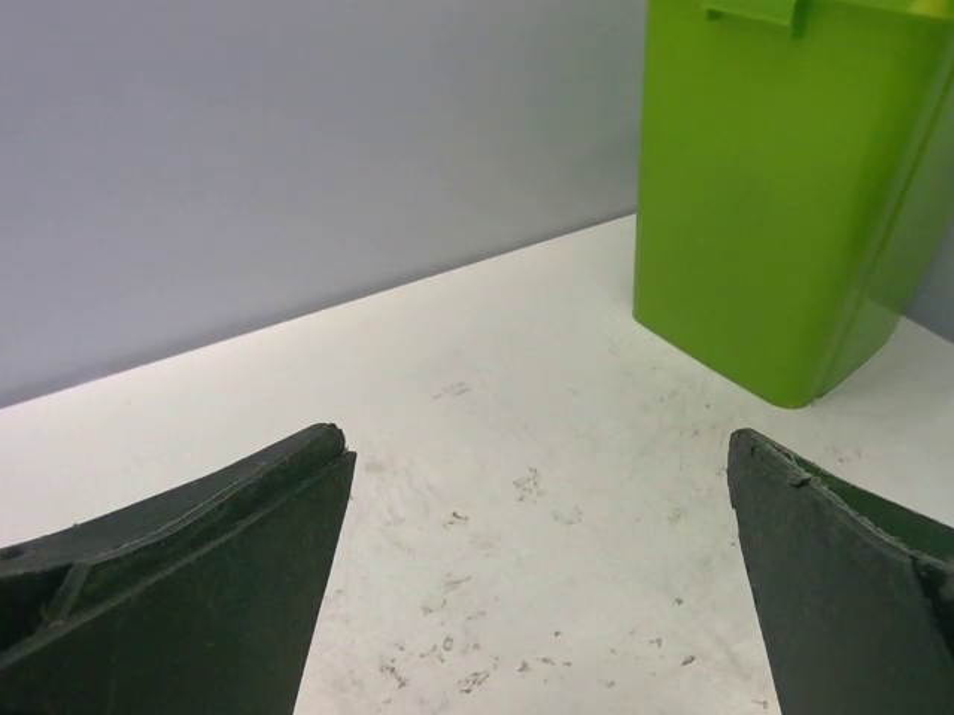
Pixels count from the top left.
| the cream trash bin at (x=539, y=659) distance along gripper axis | Cream trash bin not visible |
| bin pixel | (x=778, y=194) |
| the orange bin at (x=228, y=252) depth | Not in this picture |
